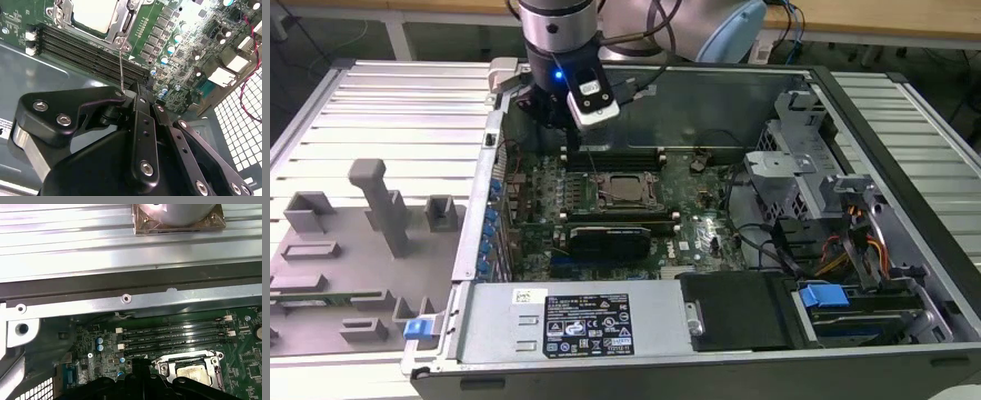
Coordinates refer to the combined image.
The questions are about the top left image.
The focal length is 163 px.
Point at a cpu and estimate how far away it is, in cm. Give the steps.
Location: (92, 14)
Opposite edges: (73, 16), (111, 16)
Size in the image = 111 - 73 = 38 px
Physical size ≈ 4.0 cm
Depth = focal length · physical size / size in the image = 163 · 4.0 / 38 = 17.2 cm
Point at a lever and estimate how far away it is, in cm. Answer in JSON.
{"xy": [121, 65], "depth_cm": 20.4}
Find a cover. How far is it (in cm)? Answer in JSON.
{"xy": [118, 24], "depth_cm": 17.1}
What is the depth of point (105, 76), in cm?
22.0
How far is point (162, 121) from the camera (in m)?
0.11
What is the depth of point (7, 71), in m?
0.18
